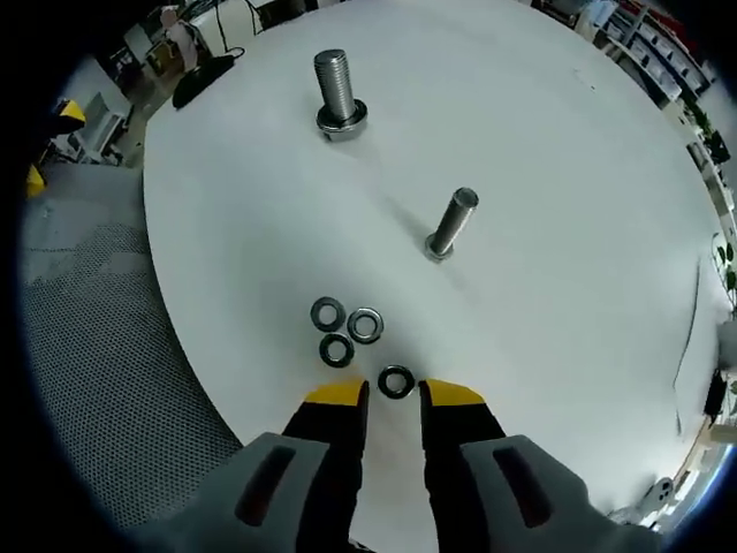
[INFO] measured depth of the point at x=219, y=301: 13.2 cm
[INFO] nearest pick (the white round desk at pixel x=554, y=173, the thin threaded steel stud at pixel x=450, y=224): The thin threaded steel stud
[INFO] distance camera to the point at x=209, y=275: 13.5 cm
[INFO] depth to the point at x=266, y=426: 11.6 cm
